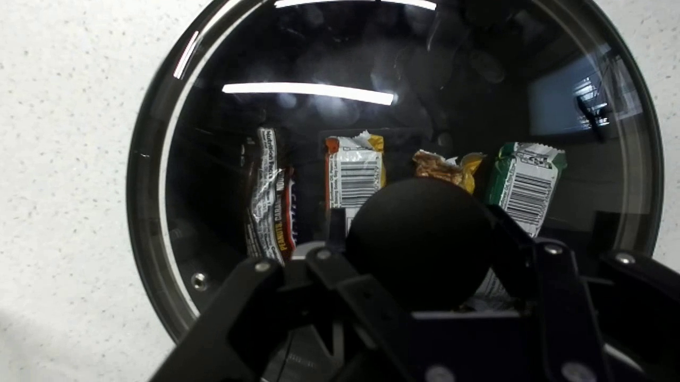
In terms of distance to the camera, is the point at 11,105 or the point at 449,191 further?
the point at 11,105

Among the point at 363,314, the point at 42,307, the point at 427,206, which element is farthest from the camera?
the point at 42,307

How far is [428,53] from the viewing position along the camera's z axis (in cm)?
26.6

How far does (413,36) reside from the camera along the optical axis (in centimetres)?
26.3

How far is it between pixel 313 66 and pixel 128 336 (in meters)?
0.26

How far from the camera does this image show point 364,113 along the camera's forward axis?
0.891 ft

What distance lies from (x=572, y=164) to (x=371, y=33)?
0.16 metres

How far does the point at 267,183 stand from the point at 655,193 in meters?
0.23

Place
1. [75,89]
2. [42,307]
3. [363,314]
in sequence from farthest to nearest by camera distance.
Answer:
1. [42,307]
2. [75,89]
3. [363,314]

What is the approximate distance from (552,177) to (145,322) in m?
0.32

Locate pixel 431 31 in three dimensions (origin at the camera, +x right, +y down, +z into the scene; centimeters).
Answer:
(5.9, -10.5, 26.2)

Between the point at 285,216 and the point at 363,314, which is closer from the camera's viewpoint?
the point at 363,314

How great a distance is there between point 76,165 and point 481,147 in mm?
293

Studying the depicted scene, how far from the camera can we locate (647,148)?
0.22m

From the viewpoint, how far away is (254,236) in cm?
25.8

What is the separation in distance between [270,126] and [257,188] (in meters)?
0.04

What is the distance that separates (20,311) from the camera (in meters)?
0.30

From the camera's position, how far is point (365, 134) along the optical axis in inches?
10.11

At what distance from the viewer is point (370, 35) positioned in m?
0.26

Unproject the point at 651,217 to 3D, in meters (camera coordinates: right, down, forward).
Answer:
(0.175, 0.018, 0.221)

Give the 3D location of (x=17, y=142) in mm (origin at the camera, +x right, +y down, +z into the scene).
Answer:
(-236, -32, 281)

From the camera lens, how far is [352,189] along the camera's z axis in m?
0.26

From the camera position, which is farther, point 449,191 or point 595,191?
point 595,191
